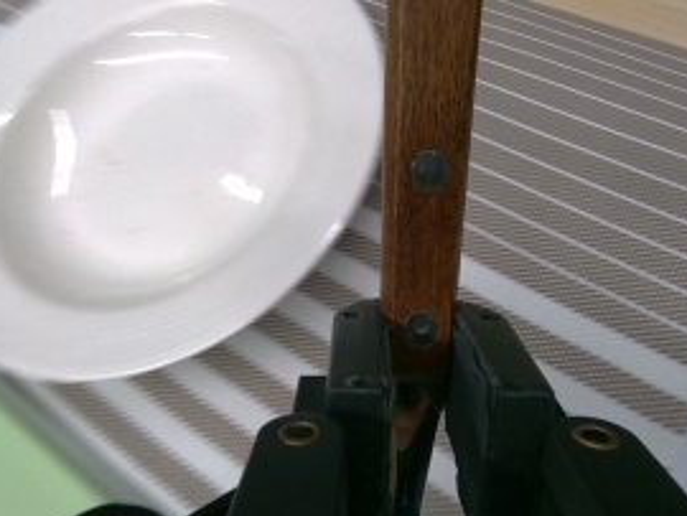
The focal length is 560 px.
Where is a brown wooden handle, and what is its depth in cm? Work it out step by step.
Pixel: (431, 44)
Opposite edges: (384, 184), (463, 189)
Span in pixels = sqrt((463 - 384)**2 + (189 - 184)**2) = 79 px
Actual span ~ 1.1 cm
Distance from the camera = focal length * actual span / span in pixels = 560 * 1.1 / 79 = 7.8 cm
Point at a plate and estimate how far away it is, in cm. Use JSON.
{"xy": [141, 171], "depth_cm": 25.5}
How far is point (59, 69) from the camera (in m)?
0.266
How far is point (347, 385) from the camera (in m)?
0.074
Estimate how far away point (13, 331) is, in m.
0.209
